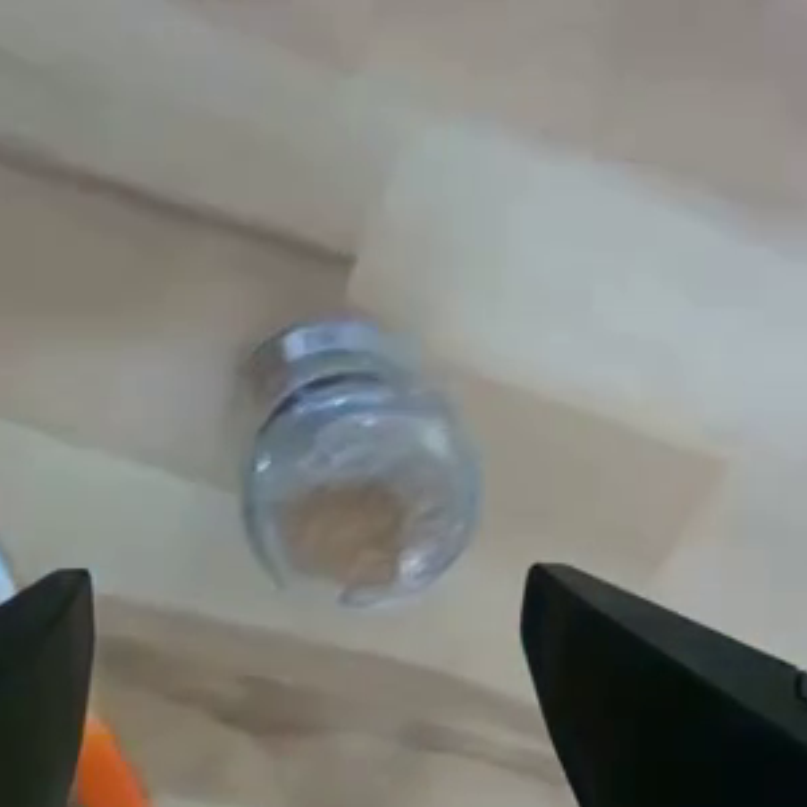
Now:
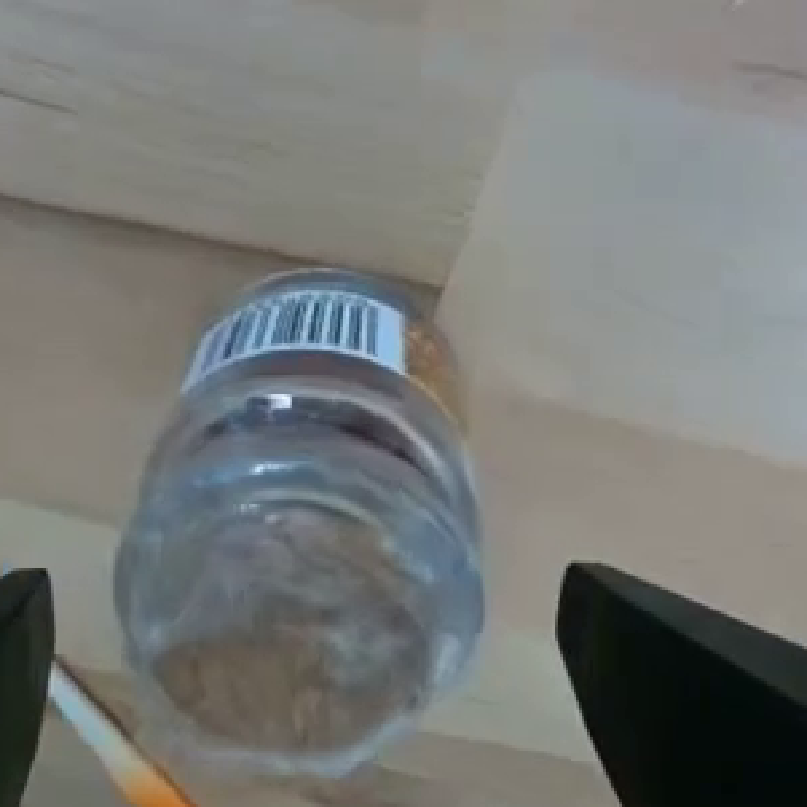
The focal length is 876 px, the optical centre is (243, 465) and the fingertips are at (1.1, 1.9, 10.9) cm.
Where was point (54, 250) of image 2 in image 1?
[70, 205]
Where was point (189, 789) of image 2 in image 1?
[107, 711]
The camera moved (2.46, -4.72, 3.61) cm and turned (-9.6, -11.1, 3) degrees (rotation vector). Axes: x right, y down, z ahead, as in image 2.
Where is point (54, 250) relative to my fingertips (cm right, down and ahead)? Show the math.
Same point in image 1: (70, 205)
Lens distortion: small
With the camera's turn undone = (70, 205) rotated by (9.6, 11.1, -3) degrees = (219, 48)
Parallax in y = 48 - 250 = -202 px
Pixels from centre = 48 - 465 = -417 px
Depth = (focal length * move down - pixels from centre * move ahead) / parallax = (876 * (-4.72) - (-417) * 3.61) / (-202) = (-4134.72 - (-1505.37)) / (-202) = -2629.35 / (-202) = 13.0 cm
Right of the camera = (x - centre x) * depth / focal length = (54 - 243) * 13.0 / 876 = -2.8 cm
Down from the camera = (y - centre y) * depth / focal length = (250 - 465) * 13.0 / 876 = -3.2 cm
From the fingertips = (right, down, depth) - fingertips = (-2.8, -3.2, 13.0) - (1.1, 1.9, 10.9) = (-3.9, -5.1, 2.1) cm
Between the fingers? no
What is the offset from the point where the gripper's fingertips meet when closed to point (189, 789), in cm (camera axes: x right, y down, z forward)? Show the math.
Same point in image 1: (107, 711)
Lens distortion: small
With the camera's turn undone = (107, 711) rotated by (9.6, 11.1, -3) degrees = (288, 559)
Parallax in y = 559 - 789 = -230 px
Pixels from centre = 559 - 465 = 94 px
Depth = (focal length * move down - pixels from centre * move ahead) / parallax = (876 * (-4.72) - 94 * 3.61) / (-230) = (-4134.72 - 339.34) / (-230) = -4474.06 / (-230) = 19.5 cm
Right of the camera = (x - centre x) * depth / focal length = (189 - 243) * 19.5 / 876 = -1.2 cm
Down from the camera = (y - centre y) * depth / focal length = (789 - 465) * 19.5 / 876 = 7.2 cm
From the fingertips = (right, down, depth) - fingertips = (-1.2, 7.2, 19.5) - (1.1, 1.9, 10.9) = (-2.3, 5.3, 8.6) cm
Between the fingers? no
